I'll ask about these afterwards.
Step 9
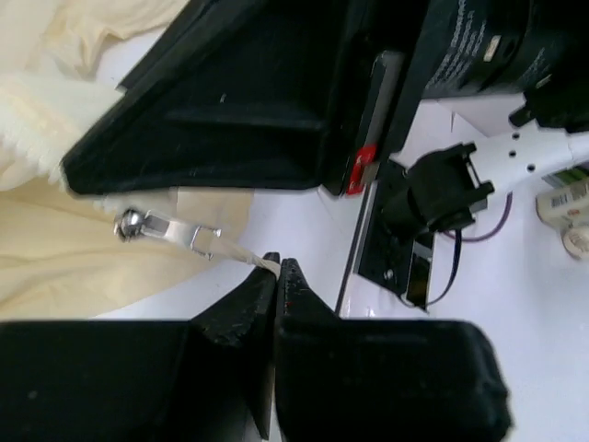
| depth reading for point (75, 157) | 10.0 cm. |
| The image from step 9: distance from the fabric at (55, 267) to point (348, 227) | 32.4 cm. |
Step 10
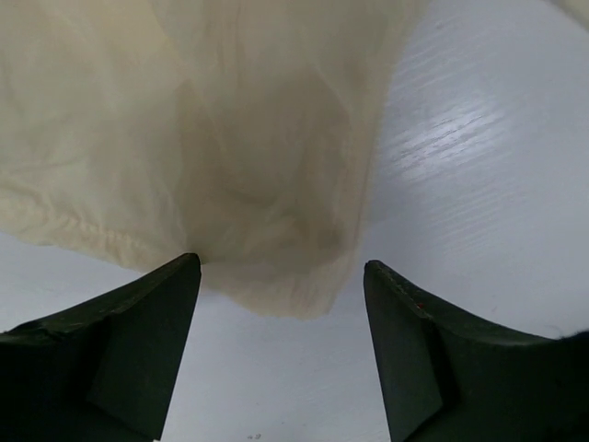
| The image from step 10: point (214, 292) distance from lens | 17.6 cm. |
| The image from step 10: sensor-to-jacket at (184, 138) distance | 14.1 cm. |
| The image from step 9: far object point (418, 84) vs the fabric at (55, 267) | The fabric at (55, 267). |
